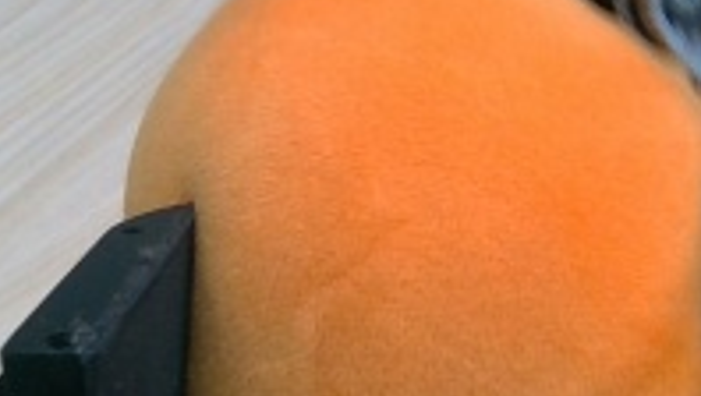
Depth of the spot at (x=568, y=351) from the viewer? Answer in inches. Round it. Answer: 3 inches
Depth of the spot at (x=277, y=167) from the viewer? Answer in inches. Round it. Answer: 4 inches
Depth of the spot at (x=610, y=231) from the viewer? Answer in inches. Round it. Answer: 3 inches
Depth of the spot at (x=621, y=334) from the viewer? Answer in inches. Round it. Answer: 3 inches
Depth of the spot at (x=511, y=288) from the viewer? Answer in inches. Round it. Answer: 3 inches
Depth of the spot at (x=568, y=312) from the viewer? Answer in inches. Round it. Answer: 3 inches
